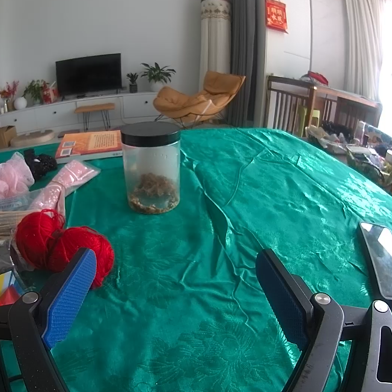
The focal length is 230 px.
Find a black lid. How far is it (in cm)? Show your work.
Pixel: (150, 136)
Edge pixels: (121, 134), (179, 134)
Apparent size = 179 − 121 = 58 px
True size ≈ 7.7 cm
Depth = focal length × true size / apparent size = 230 × 7.7 / 58 = 30.5 cm
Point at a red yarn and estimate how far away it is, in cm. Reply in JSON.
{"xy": [62, 243], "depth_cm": 19.6}
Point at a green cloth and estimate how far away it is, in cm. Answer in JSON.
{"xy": [251, 210], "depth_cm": 34.0}
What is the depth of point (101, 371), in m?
0.136
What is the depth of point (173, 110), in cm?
201.8
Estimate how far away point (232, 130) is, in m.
0.734
